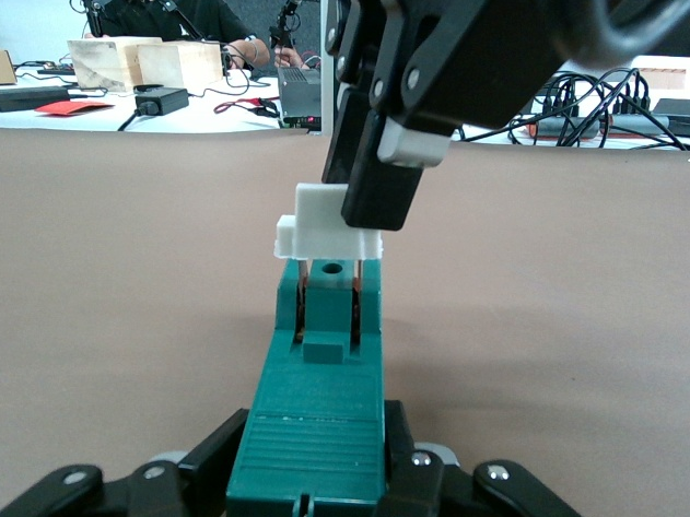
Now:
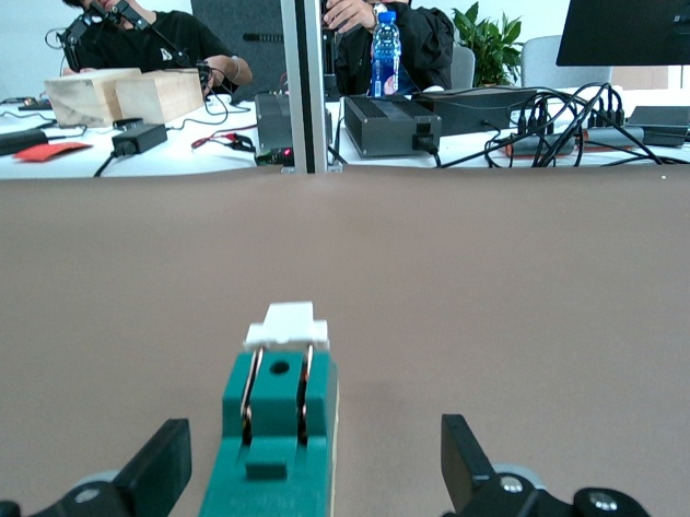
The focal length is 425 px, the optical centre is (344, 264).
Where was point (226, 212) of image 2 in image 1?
[253, 166]
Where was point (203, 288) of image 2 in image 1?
[235, 225]
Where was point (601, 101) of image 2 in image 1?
[628, 87]
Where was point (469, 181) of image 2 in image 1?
[495, 154]
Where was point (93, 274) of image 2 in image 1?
[124, 209]
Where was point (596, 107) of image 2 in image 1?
[623, 92]
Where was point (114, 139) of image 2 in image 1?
[137, 98]
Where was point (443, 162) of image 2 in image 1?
[467, 136]
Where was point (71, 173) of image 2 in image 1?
[95, 127]
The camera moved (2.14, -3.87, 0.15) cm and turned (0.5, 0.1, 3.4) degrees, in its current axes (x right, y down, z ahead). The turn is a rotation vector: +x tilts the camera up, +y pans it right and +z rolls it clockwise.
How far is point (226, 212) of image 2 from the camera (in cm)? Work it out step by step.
In image 1: (253, 166)
Lens distortion: small
With the camera's turn undone = (253, 166) rotated by (-0.5, -0.1, -3.4) degrees = (247, 175)
Shift in y = 175 - 212 = -37 px
Pixels from centre = 175 - 264 = -89 px
Depth = (focal length × move down - pixels from centre × move ahead) / shift = (425 × (-3.87) - (-89) × 0.15) / (-37) = (-1644.75 - (-13.35)) / (-37) = -1631.4 / (-37) = 44.1 cm
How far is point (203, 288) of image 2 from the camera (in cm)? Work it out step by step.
In image 1: (235, 225)
Lens distortion: small
With the camera's turn undone = (235, 225) rotated by (-0.5, -0.1, -3.4) degrees = (232, 235)
Shift in y = 235 - 288 = -53 px
Pixels from centre = 235 - 264 = -29 px
Depth = (focal length × move down - pixels from centre × move ahead) / shift = (425 × (-3.87) - (-29) × 0.15) / (-53) = (-1644.75 - (-4.35)) / (-53) = -1640.4 / (-53) = 31.0 cm
